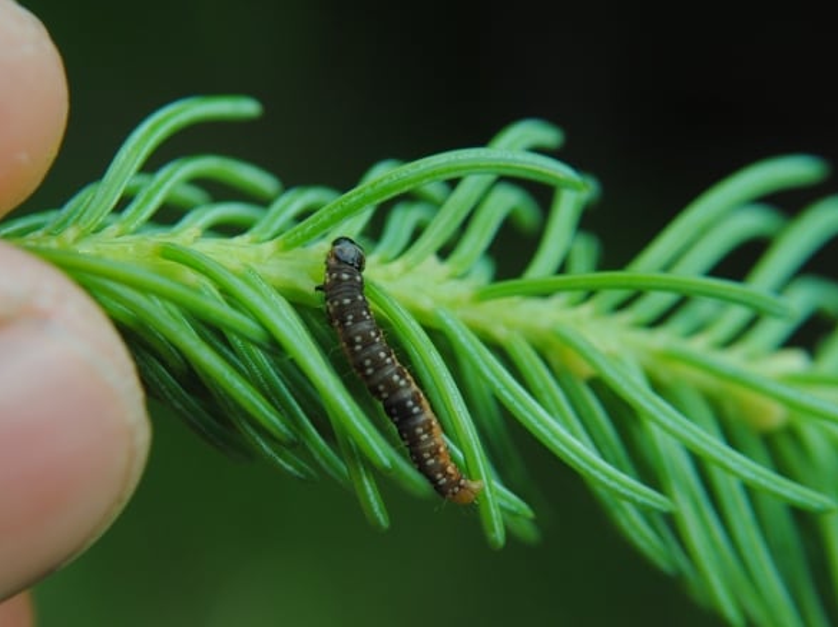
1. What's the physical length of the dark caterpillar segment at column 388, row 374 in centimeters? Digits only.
1.5
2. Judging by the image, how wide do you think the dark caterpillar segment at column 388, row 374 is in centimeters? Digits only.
0.2
